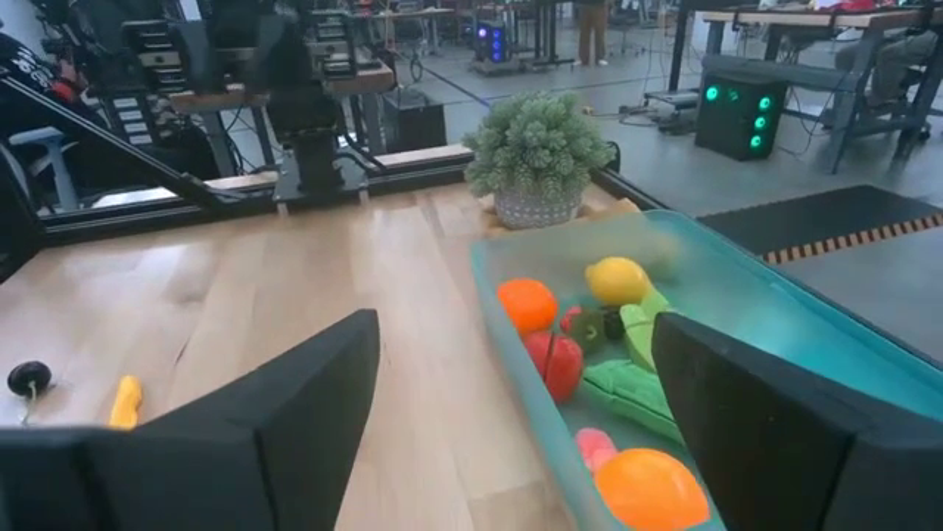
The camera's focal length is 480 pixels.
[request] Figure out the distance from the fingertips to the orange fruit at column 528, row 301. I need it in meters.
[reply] About 0.260 meters
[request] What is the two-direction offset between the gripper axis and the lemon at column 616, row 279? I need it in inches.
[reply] Right by 4.2 inches; down by 3.6 inches
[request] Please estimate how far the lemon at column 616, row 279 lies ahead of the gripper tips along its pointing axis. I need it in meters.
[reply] About 0.259 meters
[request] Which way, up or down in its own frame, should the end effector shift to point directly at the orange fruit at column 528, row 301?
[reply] Down
